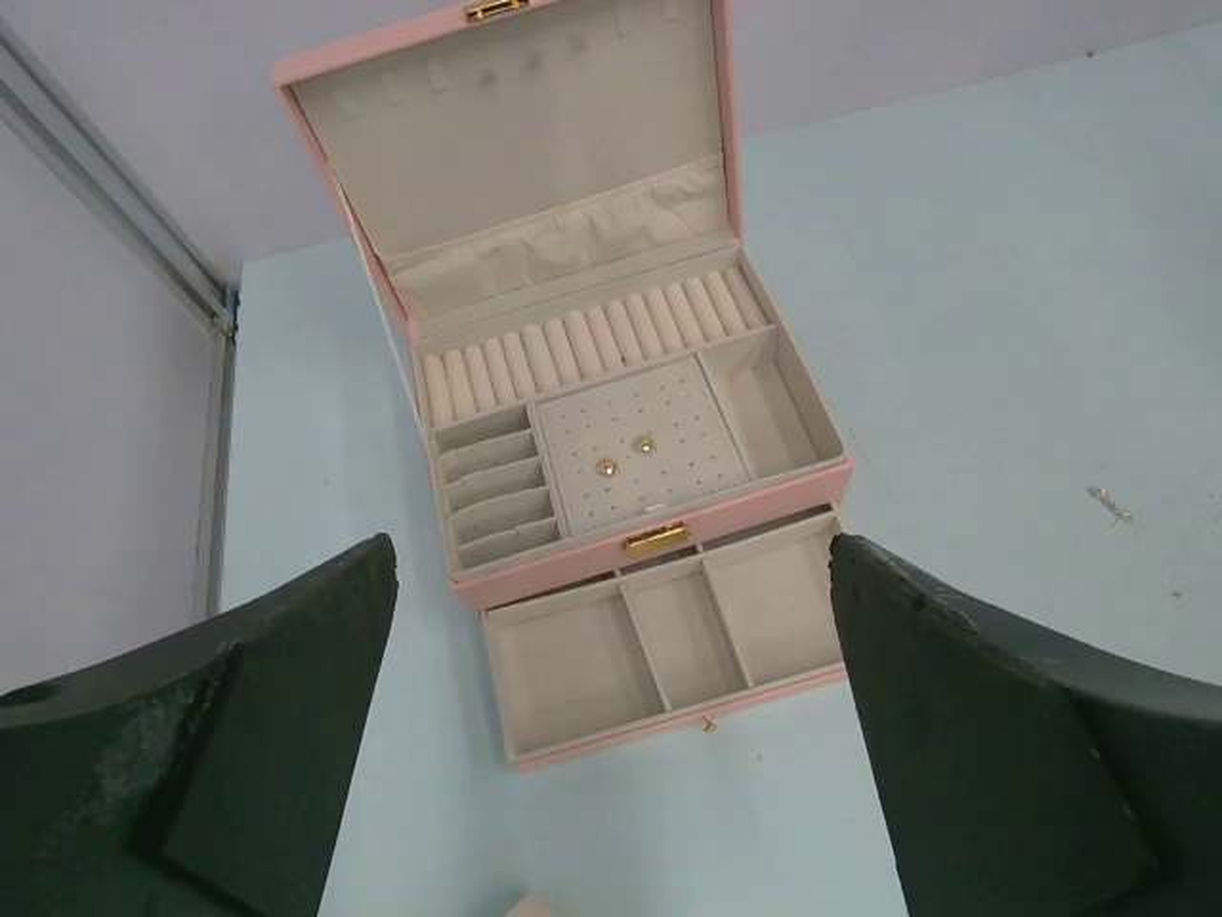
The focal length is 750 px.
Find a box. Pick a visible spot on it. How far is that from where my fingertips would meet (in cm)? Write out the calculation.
Where the fingertips would meet: pixel (608, 553), depth ≈ 14.9 cm
Box: pixel (527, 161), depth ≈ 42.8 cm
Forward = object depth − fingertip depth = 42.8 − 14.9 = 27.9 cm
Right of the fingertips ≈ -5.0 cm
Down from the fingertips ≈ -19.2 cm
Total distance = √(forward² + right² + down²) = √(27.9² + (-5.0)² + (-19.2)²) = 34.2 cm
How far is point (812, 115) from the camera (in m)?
0.63
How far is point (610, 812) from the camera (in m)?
0.41
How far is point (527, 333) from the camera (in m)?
0.48
